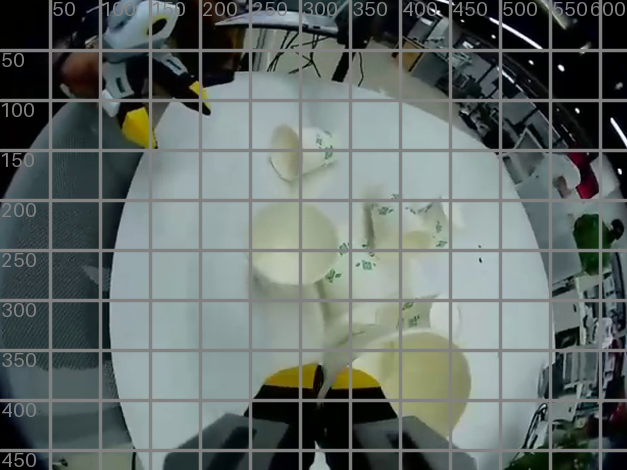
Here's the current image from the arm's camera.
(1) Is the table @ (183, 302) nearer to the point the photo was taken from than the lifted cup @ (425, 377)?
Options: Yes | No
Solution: No
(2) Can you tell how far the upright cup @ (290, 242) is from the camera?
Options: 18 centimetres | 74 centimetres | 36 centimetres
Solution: 18 centimetres
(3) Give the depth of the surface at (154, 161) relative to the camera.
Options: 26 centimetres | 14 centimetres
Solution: 26 centimetres
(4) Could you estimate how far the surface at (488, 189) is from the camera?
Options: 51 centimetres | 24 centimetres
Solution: 51 centimetres
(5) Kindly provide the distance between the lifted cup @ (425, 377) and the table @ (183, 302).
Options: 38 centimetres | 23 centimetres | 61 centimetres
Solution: 23 centimetres
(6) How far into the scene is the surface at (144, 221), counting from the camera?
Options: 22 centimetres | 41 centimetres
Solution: 22 centimetres
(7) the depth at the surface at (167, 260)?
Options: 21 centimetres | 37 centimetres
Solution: 21 centimetres
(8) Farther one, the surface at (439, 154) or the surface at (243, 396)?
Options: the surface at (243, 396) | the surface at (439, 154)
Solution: the surface at (439, 154)
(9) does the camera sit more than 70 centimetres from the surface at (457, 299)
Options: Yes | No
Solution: No
